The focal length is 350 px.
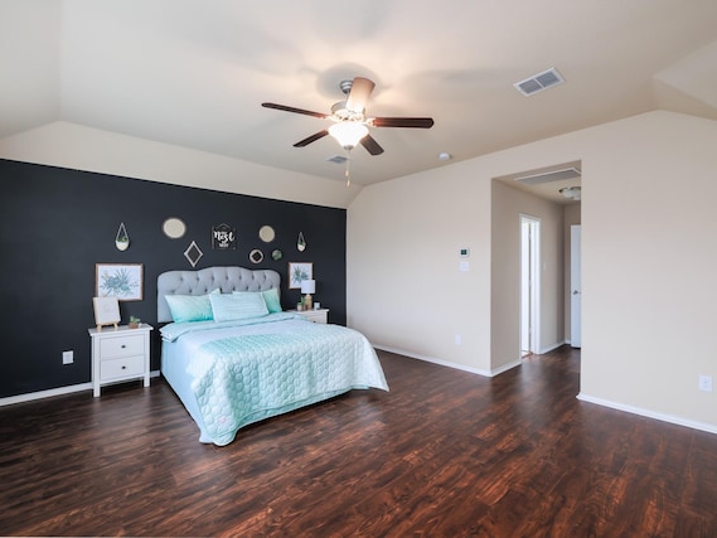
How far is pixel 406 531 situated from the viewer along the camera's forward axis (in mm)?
1832

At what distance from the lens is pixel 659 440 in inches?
106

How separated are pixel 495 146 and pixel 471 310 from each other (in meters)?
2.02

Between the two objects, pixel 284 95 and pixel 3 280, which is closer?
pixel 284 95

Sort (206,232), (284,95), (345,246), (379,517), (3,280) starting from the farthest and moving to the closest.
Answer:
(345,246) > (206,232) > (3,280) > (284,95) > (379,517)

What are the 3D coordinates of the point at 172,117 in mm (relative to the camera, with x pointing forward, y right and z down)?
(3338, -1715, -1400)

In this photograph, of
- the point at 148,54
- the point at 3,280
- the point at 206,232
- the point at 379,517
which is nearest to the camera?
the point at 379,517

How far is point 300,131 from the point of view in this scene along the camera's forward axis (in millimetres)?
3658

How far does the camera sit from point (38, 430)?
9.98 feet

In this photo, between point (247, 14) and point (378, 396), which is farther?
point (378, 396)

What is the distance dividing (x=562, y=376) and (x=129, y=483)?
4487 millimetres

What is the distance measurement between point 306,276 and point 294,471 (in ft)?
12.5

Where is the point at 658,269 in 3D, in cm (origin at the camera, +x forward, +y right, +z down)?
(304, 270, 0)

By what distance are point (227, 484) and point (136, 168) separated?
3663 millimetres

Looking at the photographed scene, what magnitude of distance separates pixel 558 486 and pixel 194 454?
8.19 ft

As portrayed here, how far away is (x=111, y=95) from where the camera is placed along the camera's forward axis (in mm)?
2922

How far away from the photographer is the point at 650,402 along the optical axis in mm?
3100

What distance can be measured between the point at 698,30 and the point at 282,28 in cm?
243

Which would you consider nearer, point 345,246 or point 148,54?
point 148,54

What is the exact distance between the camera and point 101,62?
2.46 metres

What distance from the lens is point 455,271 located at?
4.70 metres

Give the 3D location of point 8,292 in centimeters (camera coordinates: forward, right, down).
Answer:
(368, -349, 24)

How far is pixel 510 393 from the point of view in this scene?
3743 millimetres
